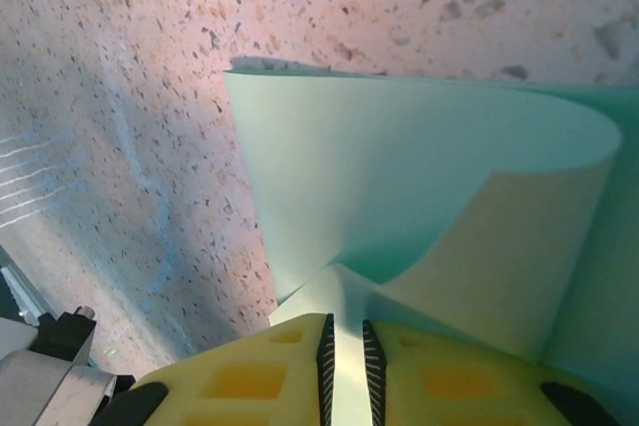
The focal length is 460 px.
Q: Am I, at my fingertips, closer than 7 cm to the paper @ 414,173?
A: Yes.
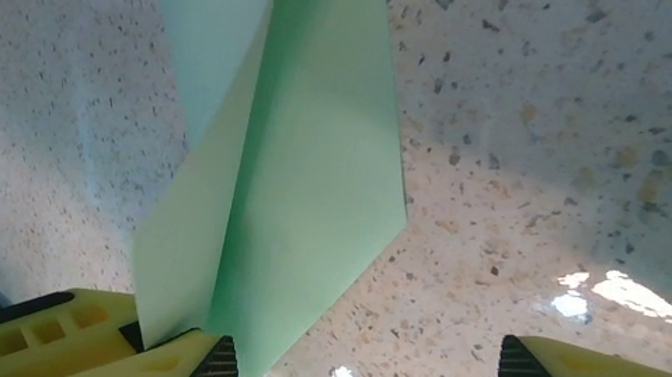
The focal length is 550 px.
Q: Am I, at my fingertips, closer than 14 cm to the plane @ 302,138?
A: Yes.
